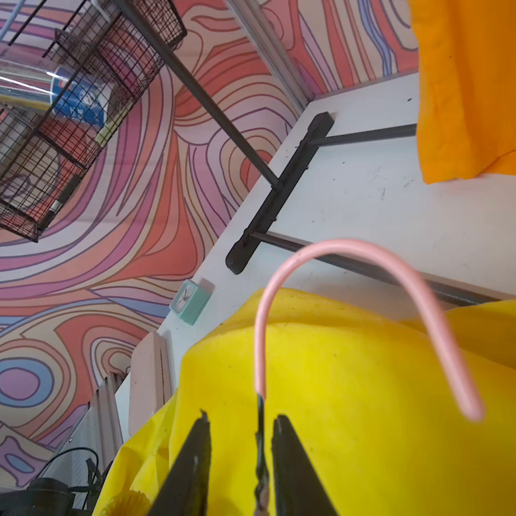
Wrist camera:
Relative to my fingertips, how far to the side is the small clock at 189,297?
9.7 centimeters left.
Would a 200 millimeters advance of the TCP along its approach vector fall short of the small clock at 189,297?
Yep.
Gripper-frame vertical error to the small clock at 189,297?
19.2 centimeters down.
